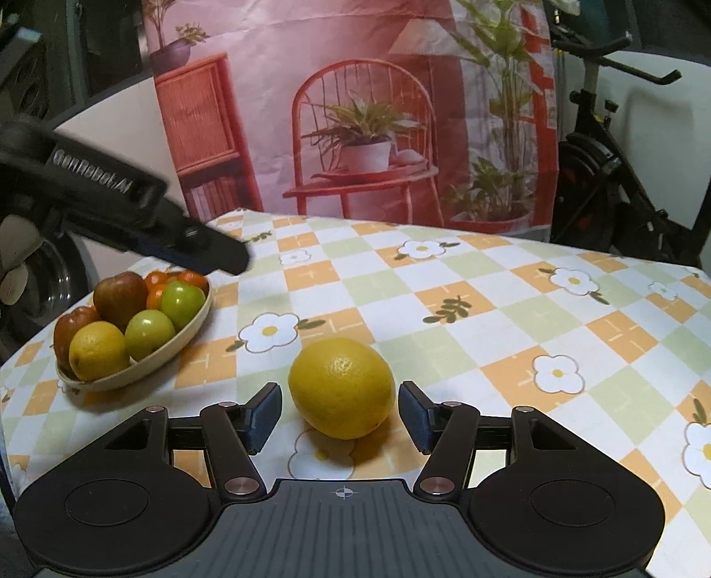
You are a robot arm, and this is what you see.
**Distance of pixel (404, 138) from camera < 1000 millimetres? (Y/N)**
Y

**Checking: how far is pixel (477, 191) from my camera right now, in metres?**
0.963 metres from the camera.

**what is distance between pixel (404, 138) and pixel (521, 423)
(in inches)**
Approximately 36.8 inches.

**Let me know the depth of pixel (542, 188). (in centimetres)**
Around 97.6 centimetres.

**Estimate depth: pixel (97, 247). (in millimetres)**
Approximately 1090 millimetres.

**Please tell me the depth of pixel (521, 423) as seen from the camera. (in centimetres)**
It's 7.8 centimetres away.

